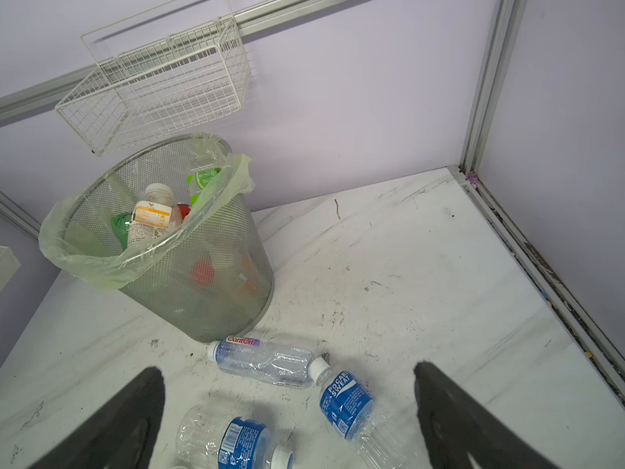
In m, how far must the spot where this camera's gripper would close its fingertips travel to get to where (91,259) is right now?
0.275

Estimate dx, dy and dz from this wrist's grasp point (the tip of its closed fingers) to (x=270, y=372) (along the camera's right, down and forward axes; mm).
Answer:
(-56, 152, 312)

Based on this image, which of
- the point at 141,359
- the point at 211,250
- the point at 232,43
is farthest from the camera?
the point at 141,359

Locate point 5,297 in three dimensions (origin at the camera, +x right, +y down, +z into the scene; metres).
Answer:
(-0.777, 0.150, 0.589)

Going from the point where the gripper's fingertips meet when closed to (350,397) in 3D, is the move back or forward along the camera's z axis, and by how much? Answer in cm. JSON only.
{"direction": "forward", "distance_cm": 25.8}

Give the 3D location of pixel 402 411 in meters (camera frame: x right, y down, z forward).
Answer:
(0.124, 0.231, 0.389)

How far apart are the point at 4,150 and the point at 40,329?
0.412 metres

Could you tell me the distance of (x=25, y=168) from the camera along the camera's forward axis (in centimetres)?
57.1

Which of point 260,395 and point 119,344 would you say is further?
point 119,344

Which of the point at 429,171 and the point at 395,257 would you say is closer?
the point at 395,257

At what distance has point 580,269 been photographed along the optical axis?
46.7 cm

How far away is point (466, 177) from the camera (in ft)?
2.233

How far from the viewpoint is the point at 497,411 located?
375 millimetres

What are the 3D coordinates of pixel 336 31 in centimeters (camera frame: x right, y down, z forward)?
(4.1, -33.9, 46.7)

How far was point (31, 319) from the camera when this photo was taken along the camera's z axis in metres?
0.642

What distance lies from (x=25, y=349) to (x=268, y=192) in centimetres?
68.1

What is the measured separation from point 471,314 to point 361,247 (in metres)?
0.213

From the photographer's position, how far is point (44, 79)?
17.55 inches

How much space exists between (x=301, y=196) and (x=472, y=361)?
48.6 cm

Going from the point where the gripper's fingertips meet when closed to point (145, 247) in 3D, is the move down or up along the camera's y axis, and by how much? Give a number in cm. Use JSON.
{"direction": "up", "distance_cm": 3.4}

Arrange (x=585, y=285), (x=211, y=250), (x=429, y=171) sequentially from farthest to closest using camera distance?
(x=429, y=171) → (x=585, y=285) → (x=211, y=250)

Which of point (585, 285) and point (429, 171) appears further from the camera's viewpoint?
point (429, 171)

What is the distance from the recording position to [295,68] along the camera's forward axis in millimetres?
499

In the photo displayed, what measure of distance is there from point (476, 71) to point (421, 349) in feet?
1.661

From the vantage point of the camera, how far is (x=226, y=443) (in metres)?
0.340

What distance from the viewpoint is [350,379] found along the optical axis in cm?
37.2

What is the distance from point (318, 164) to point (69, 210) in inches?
19.58
